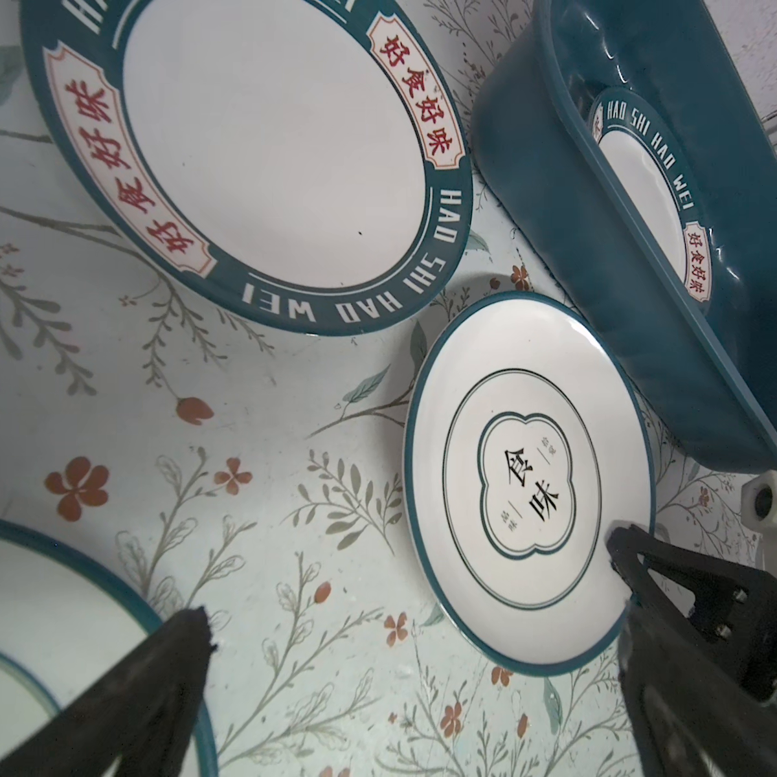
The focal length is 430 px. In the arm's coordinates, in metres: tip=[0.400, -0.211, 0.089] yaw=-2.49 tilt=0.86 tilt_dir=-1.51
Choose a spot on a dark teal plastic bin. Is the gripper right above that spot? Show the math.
Dark teal plastic bin: at (727, 360)
Where the gripper would land: (283, 573)
Error right in the image ≈ 0.222 m
Error up in the image ≈ 0.093 m
Image right, in the arm's axes = (cos(yaw), sin(yaw)) = (cos(-2.49), sin(-2.49)) = (-0.795, -0.606)
Image up, in the arm's axes = (-sin(yaw), cos(yaw)) = (0.606, -0.795)
Move = error right × image right + error up × image up = 0.222 × (-0.795, -0.606) + 0.093 × (0.606, -0.795) = (-0.120, -0.208) m
Goal = tip + move = (0.400, -0.211) + (-0.120, -0.208) = (0.280, -0.419) m
Distance to move = √((-0.120)² + (-0.208)²) = 0.240 m
Lined up (within 0.02 m)? 0.240 ≥ 0.02, so no
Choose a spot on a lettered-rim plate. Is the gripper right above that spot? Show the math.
Lettered-rim plate: at (75, 33)
Where the gripper would land: (283, 573)
Error right in the image ≈ -0.082 m
Error up in the image ≈ 0.167 m
Image right, in the arm's axes = (cos(yaw), sin(yaw)) = (cos(-2.49), sin(-2.49)) = (-0.795, -0.606)
Image up, in the arm's axes = (-sin(yaw), cos(yaw)) = (0.606, -0.795)
Move = error right × image right + error up × image up = -0.082 × (-0.795, -0.606) + 0.167 × (0.606, -0.795) = (0.166, -0.083) m
Goal = tip + move = (0.400, -0.211) + (0.166, -0.083) = (0.566, -0.294) m
Distance to move = √(0.166² + (-0.083)²) = 0.186 m
Lined up (within 0.02 m)? 0.186 ≥ 0.02, so no
